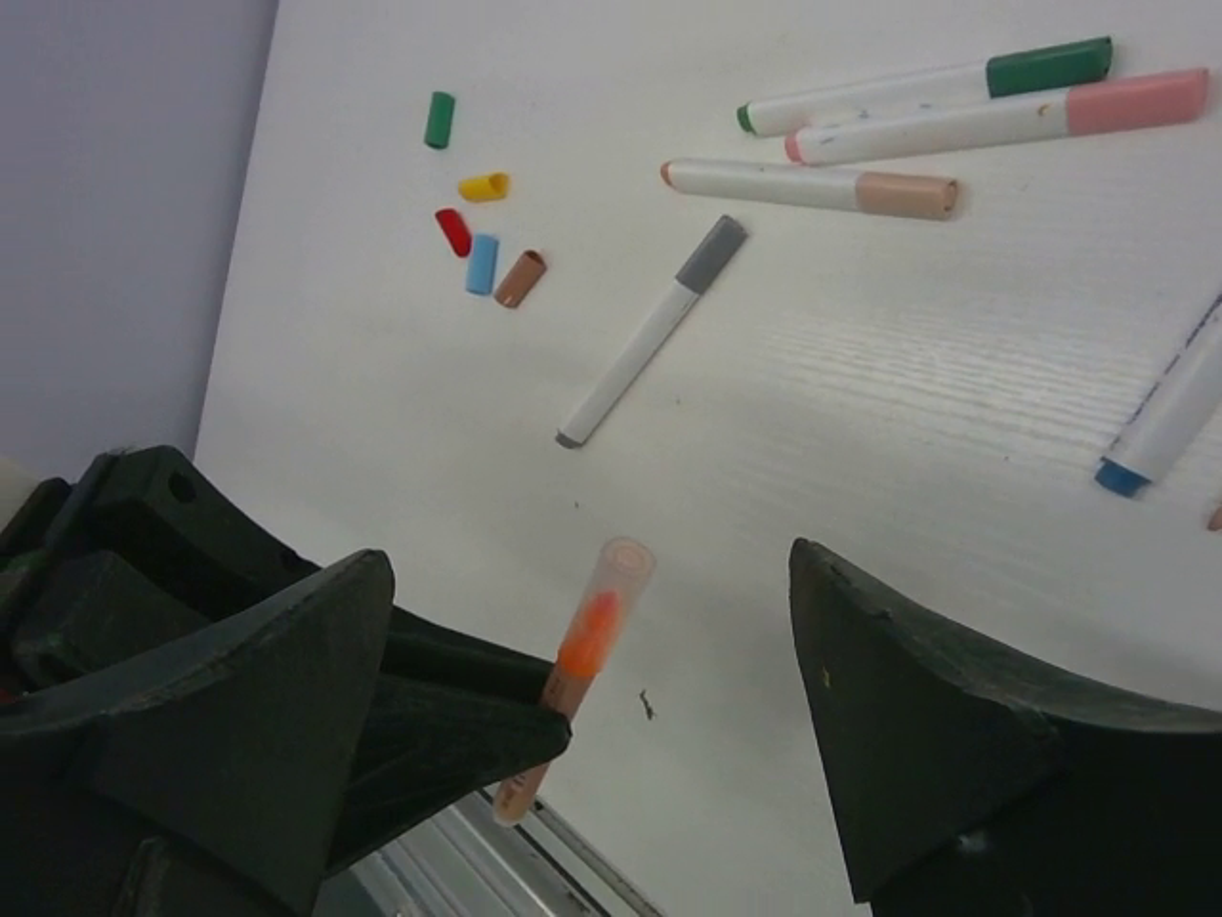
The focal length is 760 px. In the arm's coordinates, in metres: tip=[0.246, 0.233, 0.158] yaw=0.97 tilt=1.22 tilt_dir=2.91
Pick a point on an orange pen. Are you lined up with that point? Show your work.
Orange pen: pixel (621, 574)
Spot straight below the gripper: (887, 578)
Gap right in the image ~ -0.024 m
Gap up in the image ~ -0.001 m
Image right, in the arm's axes = (cos(yaw), sin(yaw)) = (cos(0.97), sin(0.97)) = (0.565, 0.825)
Image up, in the arm's axes = (-sin(yaw), cos(yaw)) = (-0.825, 0.565)
Move = gap right * image right + gap up * image up = -0.024 * (0.565, 0.825) + (-0.001) * (-0.825, 0.565) = (-0.013, -0.020) m
Goal = tip + move = (0.246, 0.233) + (-0.013, -0.020) = (0.233, 0.213) m
Distance to move = sqrt((-0.013)**2 + (-0.020)**2) = 0.024 m
Lined up (within 0.02 m)? 0.024 >= 0.02, so no
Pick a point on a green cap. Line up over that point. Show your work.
Green cap: pixel (1083, 62)
Spot straight below the gripper: (887, 578)
Gap right in the image ~ 0.075 m
Gap up in the image ~ 0.137 m
Image right, in the arm's axes = (cos(yaw), sin(yaw)) = (cos(0.97), sin(0.97)) = (0.565, 0.825)
Image up, in the arm's axes = (-sin(yaw), cos(yaw)) = (-0.825, 0.565)
Move = gap right * image right + gap up * image up = 0.075 * (0.565, 0.825) + 0.137 * (-0.825, 0.565) = (-0.071, 0.139) m
Goal = tip + move = (0.246, 0.233) + (-0.071, 0.139) = (0.175, 0.372) m
Distance to move = sqrt((-0.071)**2 + 0.139**2) = 0.156 m
Lined up to begin with (within 0.02 m)? 0.156 >= 0.02, so no
